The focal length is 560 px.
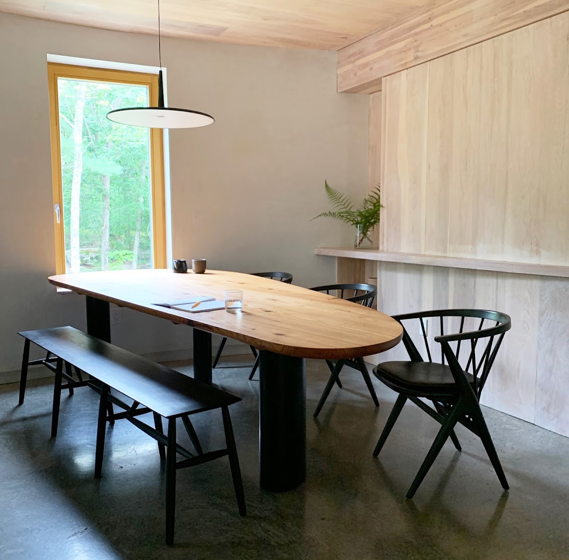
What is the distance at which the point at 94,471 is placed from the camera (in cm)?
267

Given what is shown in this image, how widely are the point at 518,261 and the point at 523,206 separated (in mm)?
324

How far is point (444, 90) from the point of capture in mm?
3770

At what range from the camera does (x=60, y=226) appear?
4375mm

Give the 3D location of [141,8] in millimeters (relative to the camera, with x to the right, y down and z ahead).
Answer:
(-981, -1858, 3834)

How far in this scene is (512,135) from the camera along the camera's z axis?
131 inches

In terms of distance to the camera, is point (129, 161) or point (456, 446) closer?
point (456, 446)

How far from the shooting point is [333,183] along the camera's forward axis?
5.09 meters

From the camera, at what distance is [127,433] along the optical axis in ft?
10.4

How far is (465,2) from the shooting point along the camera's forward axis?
3.50 meters

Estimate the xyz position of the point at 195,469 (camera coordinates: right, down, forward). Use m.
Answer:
(-0.43, 0.92, 2.72)

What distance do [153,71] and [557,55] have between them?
298cm

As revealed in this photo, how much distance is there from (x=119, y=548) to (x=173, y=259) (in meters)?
2.73

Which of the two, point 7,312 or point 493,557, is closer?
point 493,557

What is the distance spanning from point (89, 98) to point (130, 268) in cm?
138

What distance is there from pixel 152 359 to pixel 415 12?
329cm

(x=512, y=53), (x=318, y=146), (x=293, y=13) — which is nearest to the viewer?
(x=512, y=53)

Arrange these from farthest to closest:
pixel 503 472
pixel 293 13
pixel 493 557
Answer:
pixel 293 13, pixel 503 472, pixel 493 557

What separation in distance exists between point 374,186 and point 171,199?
1.85 meters

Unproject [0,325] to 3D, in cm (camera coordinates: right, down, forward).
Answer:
(-208, 33, 409)

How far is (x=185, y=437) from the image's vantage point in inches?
121

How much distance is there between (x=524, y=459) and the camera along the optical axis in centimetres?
284

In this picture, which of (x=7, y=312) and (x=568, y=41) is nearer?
(x=568, y=41)
